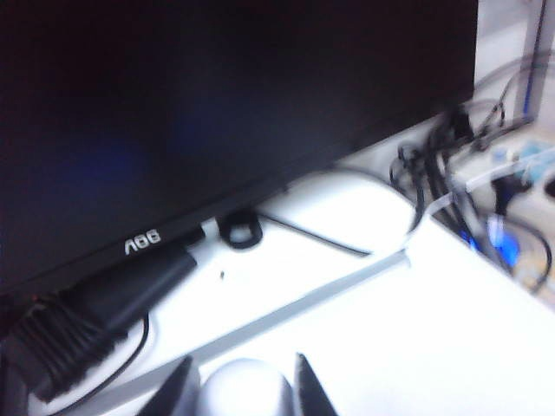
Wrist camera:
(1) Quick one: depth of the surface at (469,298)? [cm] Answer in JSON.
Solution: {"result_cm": 28.0}
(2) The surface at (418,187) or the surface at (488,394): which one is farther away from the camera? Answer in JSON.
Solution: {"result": "surface at (418,187)"}
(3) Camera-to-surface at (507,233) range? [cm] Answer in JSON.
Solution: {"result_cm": 38.1}
